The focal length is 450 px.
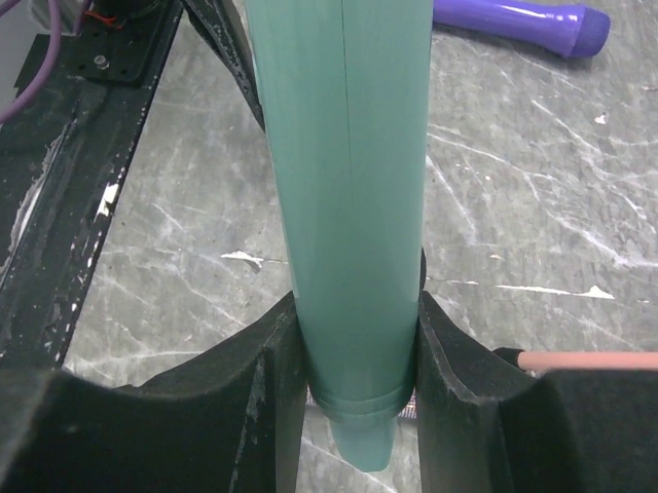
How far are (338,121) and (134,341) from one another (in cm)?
34.0

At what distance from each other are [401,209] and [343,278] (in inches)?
0.77

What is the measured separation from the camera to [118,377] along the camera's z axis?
0.356 metres

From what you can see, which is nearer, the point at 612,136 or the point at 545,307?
the point at 545,307

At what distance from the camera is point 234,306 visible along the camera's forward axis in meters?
0.369

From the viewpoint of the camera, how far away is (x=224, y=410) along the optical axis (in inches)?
2.64

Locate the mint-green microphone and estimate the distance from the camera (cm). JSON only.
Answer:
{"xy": [346, 154], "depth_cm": 7.9}

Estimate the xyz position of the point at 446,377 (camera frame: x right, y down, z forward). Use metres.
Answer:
(0.020, 0.023, 0.075)

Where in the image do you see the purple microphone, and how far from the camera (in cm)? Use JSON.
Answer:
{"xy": [521, 21], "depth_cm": 41.4}

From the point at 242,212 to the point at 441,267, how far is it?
178mm

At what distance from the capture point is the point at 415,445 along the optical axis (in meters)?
0.323

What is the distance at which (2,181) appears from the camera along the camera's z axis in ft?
1.364

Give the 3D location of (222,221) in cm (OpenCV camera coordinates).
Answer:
(-9.0, -2.2, 39.5)

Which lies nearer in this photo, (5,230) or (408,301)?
(408,301)

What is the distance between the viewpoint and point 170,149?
16.67 inches

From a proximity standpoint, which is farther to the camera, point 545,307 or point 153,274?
point 153,274

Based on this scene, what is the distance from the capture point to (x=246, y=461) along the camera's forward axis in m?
0.077

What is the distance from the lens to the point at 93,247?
394 millimetres

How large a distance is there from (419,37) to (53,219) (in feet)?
1.354
